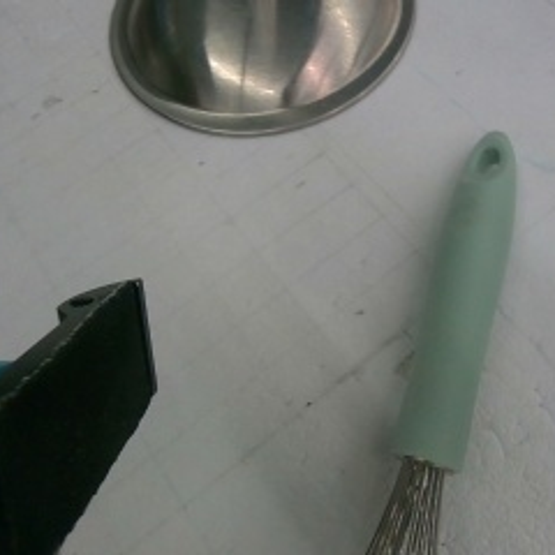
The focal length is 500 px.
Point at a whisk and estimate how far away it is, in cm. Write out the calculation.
Pixel: (477, 237)
Edges: (419, 340), (484, 355)
Size in the image = sqrt((484 - 419)**2 + (355 - 340)**2) = 67 px
True size ~ 2.1 cm
Distance from the camera = focal length * true size / size in the image = 500 * 2.1 / 67 = 15.7 cm
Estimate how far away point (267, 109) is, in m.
0.215
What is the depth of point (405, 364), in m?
0.177
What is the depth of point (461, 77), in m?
0.221
